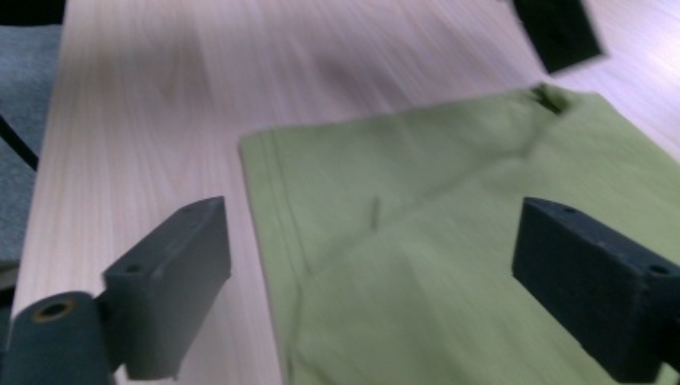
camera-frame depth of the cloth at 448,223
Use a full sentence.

The range from the camera to the cloth at 448,223 is 17.7 cm.

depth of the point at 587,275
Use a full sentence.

The range from the camera to the point at 587,275 is 7.3 cm.

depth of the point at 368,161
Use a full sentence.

The range from the camera to the point at 368,161 is 19.8 cm.

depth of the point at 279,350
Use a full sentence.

The range from the camera to the point at 279,350 is 14.0 cm.

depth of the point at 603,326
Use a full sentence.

The range from the camera to the point at 603,326 is 6.9 cm.

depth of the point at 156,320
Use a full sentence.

The range from the camera to the point at 156,320 is 6.4 cm.

